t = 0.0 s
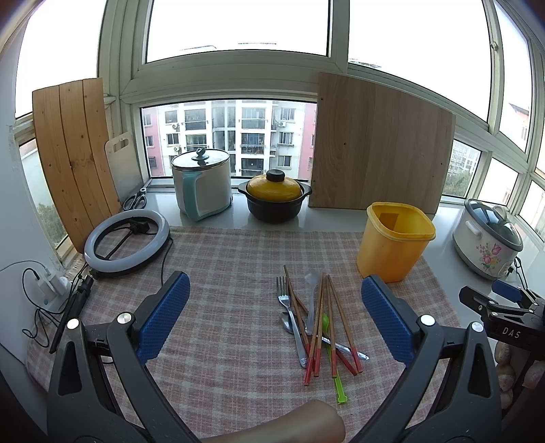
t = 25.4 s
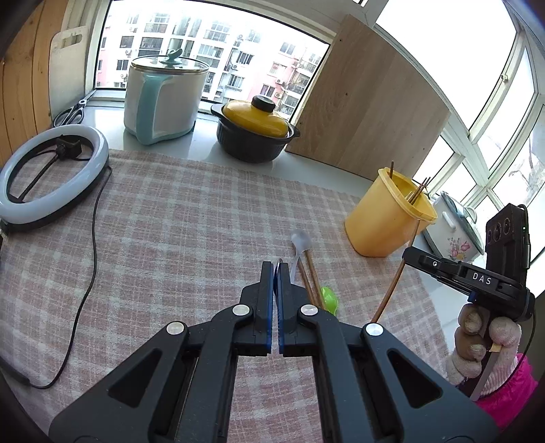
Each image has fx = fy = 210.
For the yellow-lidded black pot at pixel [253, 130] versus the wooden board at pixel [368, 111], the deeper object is the wooden board.
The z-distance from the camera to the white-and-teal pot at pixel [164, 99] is 11 inches.
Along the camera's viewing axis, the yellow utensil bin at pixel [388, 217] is 12 inches out.
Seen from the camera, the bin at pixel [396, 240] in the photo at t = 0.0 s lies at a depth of 12 inches.
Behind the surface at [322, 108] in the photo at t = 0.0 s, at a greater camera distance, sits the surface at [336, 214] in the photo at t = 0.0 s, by 4 inches.
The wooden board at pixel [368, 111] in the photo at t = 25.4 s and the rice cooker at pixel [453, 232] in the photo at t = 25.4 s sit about 17 inches from each other.
